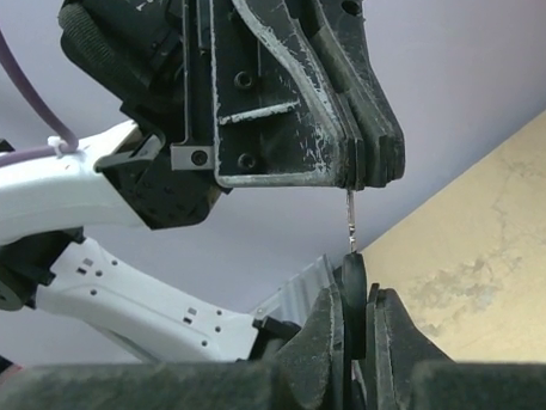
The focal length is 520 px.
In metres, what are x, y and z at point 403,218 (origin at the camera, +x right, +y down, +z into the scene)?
(0.208, 0.021, 0.811)

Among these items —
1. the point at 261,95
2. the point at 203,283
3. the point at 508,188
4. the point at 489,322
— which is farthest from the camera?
the point at 203,283

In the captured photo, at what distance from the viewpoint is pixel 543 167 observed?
63.0 cm

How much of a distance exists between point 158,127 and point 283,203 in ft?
1.634

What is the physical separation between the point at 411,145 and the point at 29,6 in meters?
0.517

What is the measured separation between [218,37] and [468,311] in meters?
0.476

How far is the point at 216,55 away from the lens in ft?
0.635

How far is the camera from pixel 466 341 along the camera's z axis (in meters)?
0.538

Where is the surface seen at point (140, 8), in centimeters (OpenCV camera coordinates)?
(-6.4, -9.6, 26.4)

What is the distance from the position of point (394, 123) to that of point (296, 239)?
700 millimetres

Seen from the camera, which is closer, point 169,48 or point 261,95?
point 261,95

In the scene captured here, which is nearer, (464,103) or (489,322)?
(489,322)

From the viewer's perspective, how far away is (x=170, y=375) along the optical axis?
0.036 metres

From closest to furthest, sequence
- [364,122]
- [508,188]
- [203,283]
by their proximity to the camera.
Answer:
[364,122] < [508,188] < [203,283]

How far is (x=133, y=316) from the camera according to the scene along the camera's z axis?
51.4 cm

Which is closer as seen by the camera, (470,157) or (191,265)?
(470,157)

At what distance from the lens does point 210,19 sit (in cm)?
19.5

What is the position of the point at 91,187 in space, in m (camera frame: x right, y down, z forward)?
(-0.118, -0.012, 0.371)

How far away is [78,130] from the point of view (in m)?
0.717

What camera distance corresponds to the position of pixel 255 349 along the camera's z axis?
0.522 m

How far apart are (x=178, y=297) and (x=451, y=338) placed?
29.4cm

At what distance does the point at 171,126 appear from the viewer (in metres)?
0.312

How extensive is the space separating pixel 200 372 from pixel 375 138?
10.6 cm
